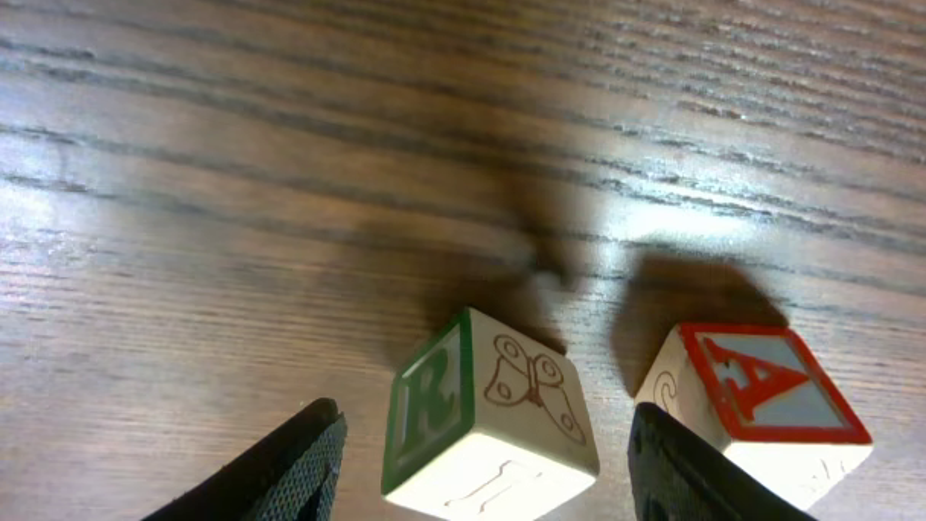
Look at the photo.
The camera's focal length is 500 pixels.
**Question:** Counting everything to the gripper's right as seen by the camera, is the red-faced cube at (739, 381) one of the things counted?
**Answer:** yes

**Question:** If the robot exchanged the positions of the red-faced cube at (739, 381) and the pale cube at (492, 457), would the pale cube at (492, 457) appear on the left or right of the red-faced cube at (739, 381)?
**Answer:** right

